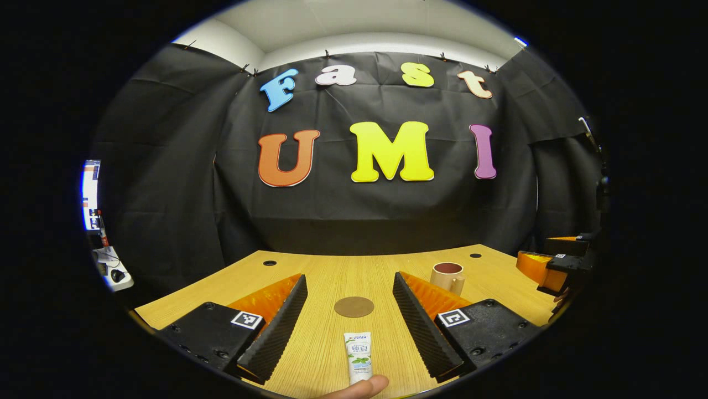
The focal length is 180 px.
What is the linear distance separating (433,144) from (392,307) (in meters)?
0.71

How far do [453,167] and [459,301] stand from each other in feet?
2.40

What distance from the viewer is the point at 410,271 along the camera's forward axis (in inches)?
20.04

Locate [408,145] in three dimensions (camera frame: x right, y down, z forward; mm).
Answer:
(241, -273, 674)

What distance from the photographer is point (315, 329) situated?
0.25 meters

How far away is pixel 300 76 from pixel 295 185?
70.5 centimetres

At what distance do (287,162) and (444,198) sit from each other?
669 mm

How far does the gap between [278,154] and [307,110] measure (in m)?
0.27

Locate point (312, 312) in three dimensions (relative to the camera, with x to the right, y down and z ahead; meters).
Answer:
(-0.081, 0.265, 0.304)

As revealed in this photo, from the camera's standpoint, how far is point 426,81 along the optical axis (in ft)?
2.23

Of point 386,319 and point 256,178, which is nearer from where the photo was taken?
point 386,319

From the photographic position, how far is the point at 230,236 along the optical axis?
65.1 centimetres

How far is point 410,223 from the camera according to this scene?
66.7cm

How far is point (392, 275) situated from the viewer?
0.49 m

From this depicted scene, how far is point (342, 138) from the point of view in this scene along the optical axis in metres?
0.68

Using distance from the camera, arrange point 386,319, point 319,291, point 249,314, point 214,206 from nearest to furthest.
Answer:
1. point 249,314
2. point 386,319
3. point 319,291
4. point 214,206

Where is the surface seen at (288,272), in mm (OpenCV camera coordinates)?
(-197, 250, 496)

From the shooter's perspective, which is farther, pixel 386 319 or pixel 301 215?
pixel 301 215

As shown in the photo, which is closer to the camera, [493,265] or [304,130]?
[493,265]

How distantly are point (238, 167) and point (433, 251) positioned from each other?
934mm

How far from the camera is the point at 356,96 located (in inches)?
26.93

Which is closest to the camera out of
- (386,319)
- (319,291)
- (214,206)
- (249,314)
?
(249,314)

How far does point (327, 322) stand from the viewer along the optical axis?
0.896 ft
